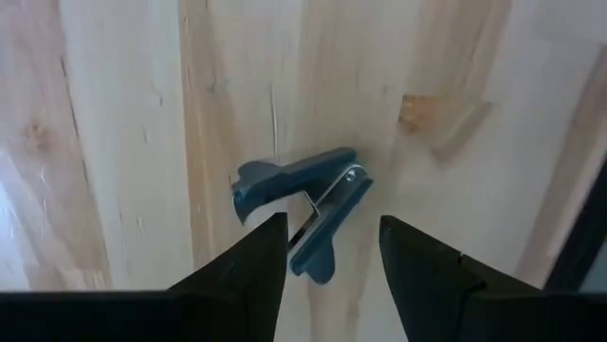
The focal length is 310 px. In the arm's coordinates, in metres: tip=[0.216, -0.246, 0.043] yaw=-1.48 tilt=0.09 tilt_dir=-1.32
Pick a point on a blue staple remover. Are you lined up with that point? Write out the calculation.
Blue staple remover: at (331, 222)
Going straight down, the gripper lands at: (324, 197)
Gap right in the picture ≈ 0.002 m
Gap up in the picture ≈ -0.010 m
Picture right, in the arm's axes = (cos(yaw), sin(yaw)) = (cos(-1.48), sin(-1.48)) = (0.091, -0.996)
Picture up, in the arm's axes = (-sin(yaw), cos(yaw)) = (0.996, 0.091)
Move = gap right × picture right + gap up × picture up = 0.002 × (0.091, -0.996) + (-0.010) × (0.996, 0.091) = (-0.010, -0.003) m
New position = tip + move = (0.216, -0.246) + (-0.010, -0.003) = (0.206, -0.249) m
Length of the move = √((-0.010)² + (-0.003)²) = 0.010 m
Lined up (within 0.02 m)? 0.010 < 0.02, so yes
